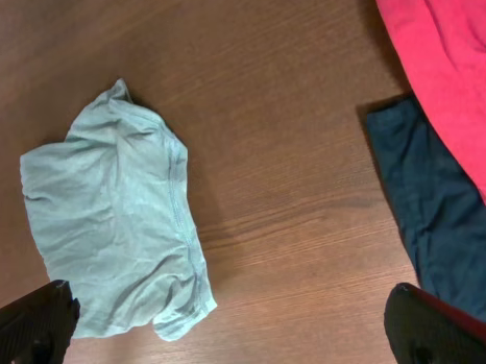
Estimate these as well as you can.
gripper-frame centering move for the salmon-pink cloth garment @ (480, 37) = 19 centimeters right, 6 centimeters up.
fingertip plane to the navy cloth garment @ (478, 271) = 16 centimeters.
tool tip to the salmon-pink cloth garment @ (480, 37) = 29 centimeters.
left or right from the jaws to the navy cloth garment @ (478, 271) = Right.
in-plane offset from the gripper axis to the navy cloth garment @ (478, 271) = 22 centimeters right, 13 centimeters down.
